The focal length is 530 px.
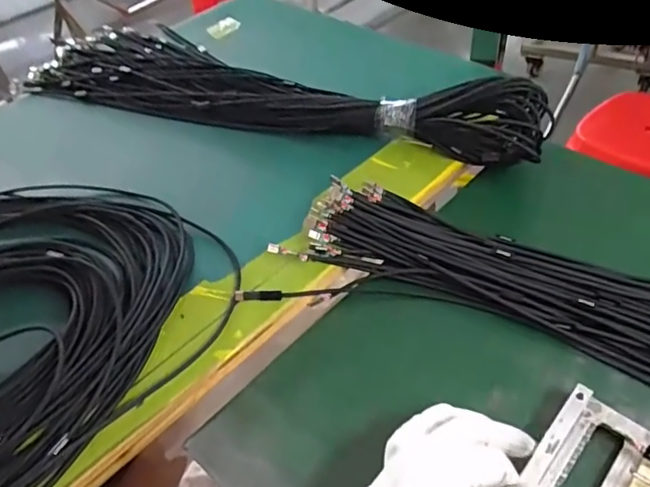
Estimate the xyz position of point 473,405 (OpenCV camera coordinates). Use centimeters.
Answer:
(11.6, 12.7, 41.4)

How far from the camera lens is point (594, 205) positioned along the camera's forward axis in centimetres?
66.1

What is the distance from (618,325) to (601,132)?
2.934 feet

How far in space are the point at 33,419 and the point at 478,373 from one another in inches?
13.39

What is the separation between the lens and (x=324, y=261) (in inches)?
19.79

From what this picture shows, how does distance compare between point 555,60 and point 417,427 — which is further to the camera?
point 555,60

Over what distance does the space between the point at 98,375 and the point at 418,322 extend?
260 millimetres

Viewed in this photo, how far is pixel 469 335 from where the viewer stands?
436 mm

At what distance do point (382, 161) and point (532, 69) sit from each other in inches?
65.32

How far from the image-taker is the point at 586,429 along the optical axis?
0.38 metres

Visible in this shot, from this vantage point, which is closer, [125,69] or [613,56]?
[125,69]

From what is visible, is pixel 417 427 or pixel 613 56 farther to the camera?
pixel 613 56

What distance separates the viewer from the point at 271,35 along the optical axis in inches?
35.41

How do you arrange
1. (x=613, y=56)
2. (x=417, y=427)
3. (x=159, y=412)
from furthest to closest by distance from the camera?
(x=613, y=56) → (x=159, y=412) → (x=417, y=427)

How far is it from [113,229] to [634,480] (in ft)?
1.61

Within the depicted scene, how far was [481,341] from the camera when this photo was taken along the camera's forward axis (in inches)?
17.08

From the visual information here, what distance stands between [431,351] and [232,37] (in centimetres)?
63.7

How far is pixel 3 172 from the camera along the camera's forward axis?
0.71m

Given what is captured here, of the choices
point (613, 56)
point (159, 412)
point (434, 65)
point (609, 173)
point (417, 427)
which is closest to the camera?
point (417, 427)

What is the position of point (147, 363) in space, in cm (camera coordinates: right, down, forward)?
(-14.7, 10.0, 45.0)

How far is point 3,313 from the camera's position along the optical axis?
1.567ft

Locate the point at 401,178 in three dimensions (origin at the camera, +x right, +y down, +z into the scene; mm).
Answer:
(83, -70, 570)

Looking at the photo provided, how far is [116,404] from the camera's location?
16.67 inches
